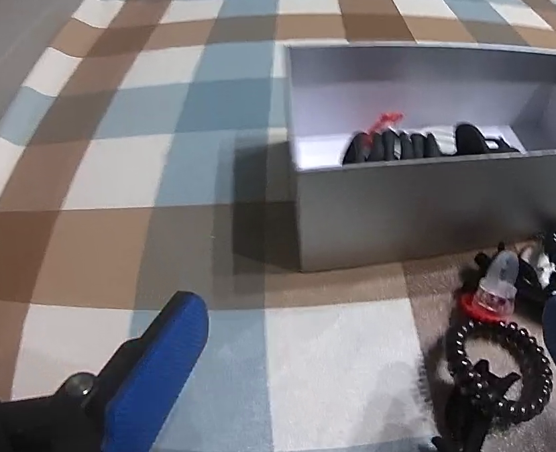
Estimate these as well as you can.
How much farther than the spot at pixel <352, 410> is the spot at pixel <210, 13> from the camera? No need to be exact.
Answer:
Compared with the spot at pixel <352, 410>, the spot at pixel <210, 13> is farther from the lens by 24 centimetres.
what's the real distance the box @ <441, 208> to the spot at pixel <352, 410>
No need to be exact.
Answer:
The vector from the box @ <441, 208> to the spot at pixel <352, 410> has a length of 9 centimetres.
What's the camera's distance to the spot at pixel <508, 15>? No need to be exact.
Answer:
The range from the camera to the spot at pixel <508, 15> is 38 centimetres.
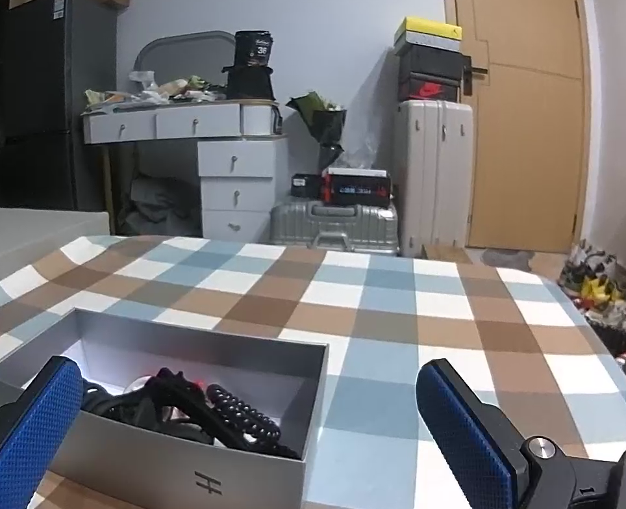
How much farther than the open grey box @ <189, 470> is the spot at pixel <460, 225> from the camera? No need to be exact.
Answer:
Compared with the open grey box @ <189, 470>, the spot at pixel <460, 225> is farther from the lens by 145 centimetres.
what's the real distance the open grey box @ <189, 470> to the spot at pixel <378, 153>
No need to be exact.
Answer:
The vector from the open grey box @ <189, 470> to the spot at pixel <378, 153> has a length of 202 centimetres.
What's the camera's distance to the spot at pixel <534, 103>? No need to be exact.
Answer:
The range from the camera to the spot at pixel <534, 103> is 186 centimetres.
